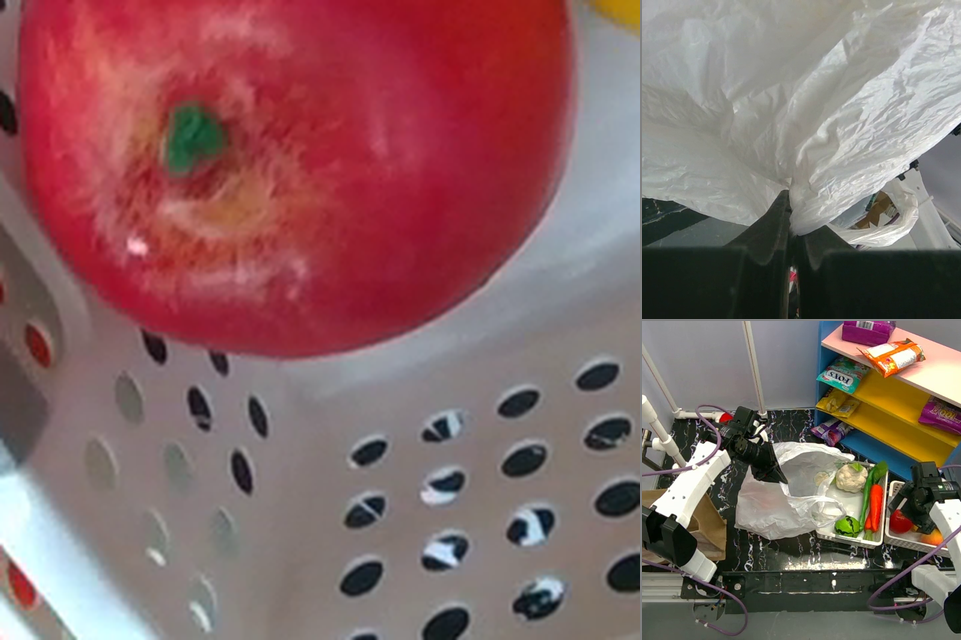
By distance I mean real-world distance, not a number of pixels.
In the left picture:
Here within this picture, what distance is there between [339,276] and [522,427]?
7.6 centimetres

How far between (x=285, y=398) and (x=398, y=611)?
58 mm

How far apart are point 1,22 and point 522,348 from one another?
0.356 feet

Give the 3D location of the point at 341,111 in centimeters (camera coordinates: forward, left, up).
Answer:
(14.8, -0.3, 2.4)

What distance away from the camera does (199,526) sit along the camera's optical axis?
0.204m

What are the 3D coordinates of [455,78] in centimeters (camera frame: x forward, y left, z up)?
(15.0, -1.6, 2.8)

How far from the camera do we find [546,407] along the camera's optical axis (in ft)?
0.730

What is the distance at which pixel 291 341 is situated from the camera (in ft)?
0.544

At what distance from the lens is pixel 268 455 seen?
0.232 metres

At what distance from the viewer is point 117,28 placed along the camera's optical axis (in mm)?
149

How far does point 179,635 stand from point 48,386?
42 millimetres

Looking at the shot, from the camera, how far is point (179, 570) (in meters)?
0.195

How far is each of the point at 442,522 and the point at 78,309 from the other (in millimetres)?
69

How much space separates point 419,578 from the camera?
20.5 centimetres

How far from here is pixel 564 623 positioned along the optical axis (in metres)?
0.185

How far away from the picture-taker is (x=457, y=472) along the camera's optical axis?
0.221m

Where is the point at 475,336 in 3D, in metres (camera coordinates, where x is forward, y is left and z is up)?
(0.244, -0.030, -0.003)
